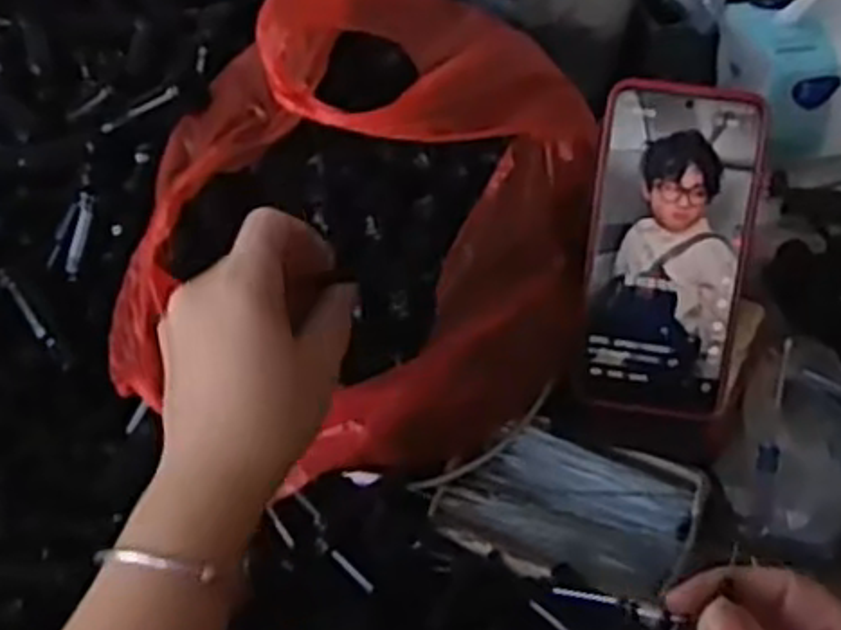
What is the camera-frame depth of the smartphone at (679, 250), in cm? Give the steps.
Edge pixels: (692, 84), (650, 411)
Real size across the line of sight ≈ 16.3 cm
Size in the image = √((692 - 650)² + (411 - 84)²) = 330 px
Focal length ≈ 1150 px
Depth = focal length · real size / size in the image = 1150 · 16.3 / 330 = 56.8 cm
